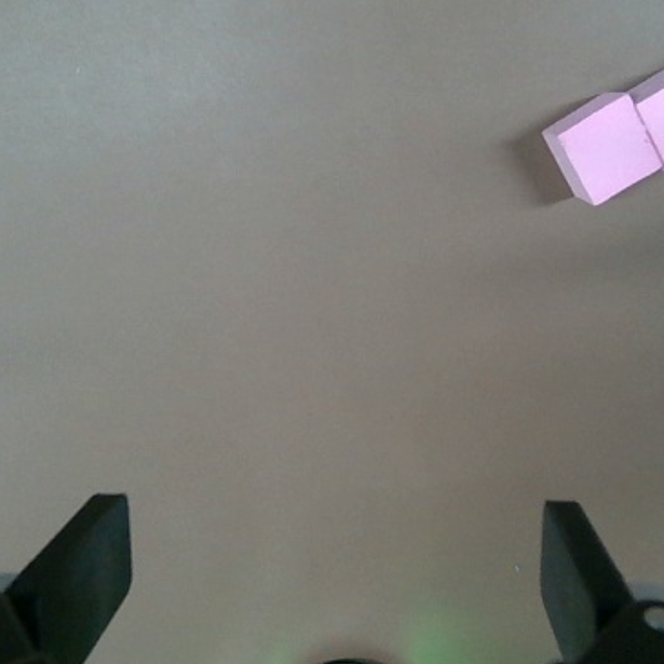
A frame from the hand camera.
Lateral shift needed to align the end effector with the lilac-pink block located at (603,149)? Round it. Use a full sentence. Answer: The lateral move that lines the hand up with the lilac-pink block located at (603,149) is 0.18 m to the right.
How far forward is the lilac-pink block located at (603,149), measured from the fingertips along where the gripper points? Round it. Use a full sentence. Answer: The fingertips would come level with the lilac-pink block located at (603,149) after a forward move of 0.38 m.
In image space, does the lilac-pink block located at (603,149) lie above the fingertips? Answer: Yes.
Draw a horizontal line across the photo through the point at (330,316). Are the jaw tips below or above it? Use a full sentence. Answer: The jaw tips appear below the point at (330,316) in the photo.
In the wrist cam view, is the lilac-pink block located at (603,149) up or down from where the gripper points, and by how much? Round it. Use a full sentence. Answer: In the gripper frame, the vertical correction needed to align with the lilac-pink block located at (603,149) is 0.12 m up.
